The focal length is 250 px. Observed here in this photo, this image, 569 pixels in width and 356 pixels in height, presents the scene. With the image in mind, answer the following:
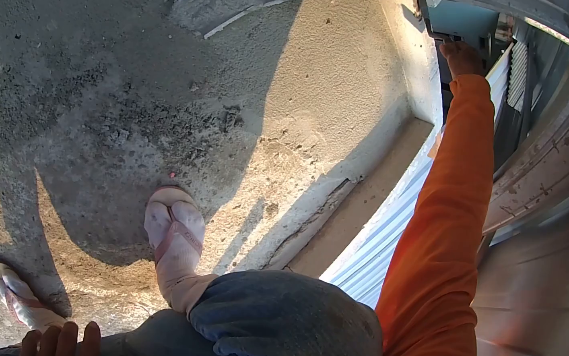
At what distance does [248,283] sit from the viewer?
0.818 ft

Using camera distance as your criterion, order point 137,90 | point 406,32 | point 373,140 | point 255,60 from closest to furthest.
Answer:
point 137,90
point 255,60
point 406,32
point 373,140

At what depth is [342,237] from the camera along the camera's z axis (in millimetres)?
605

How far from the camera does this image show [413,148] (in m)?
0.639

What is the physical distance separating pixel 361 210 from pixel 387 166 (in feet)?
0.484

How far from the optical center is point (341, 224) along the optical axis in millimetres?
630

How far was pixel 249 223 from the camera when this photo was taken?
52.1 cm

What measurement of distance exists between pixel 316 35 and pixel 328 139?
22.3cm

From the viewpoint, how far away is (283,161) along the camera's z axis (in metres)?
0.501

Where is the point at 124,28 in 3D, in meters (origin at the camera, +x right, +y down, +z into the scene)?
(-0.203, -0.203, 0.231)

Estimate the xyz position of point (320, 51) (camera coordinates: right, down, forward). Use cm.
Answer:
(7.3, -23.9, 42.1)

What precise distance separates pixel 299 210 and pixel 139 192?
1.212 feet

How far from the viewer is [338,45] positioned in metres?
0.435

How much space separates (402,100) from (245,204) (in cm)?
53.4

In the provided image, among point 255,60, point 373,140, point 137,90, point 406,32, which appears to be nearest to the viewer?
point 137,90

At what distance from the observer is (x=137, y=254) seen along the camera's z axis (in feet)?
1.273

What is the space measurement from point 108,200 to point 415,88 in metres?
0.760

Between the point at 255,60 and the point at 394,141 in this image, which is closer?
the point at 255,60

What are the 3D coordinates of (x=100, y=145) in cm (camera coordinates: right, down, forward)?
(-26.2, -5.1, 28.1)

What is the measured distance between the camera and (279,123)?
1.463 feet

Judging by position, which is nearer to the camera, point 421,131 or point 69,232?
point 69,232

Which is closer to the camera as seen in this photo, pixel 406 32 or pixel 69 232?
pixel 69 232

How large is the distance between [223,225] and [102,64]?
37.1cm
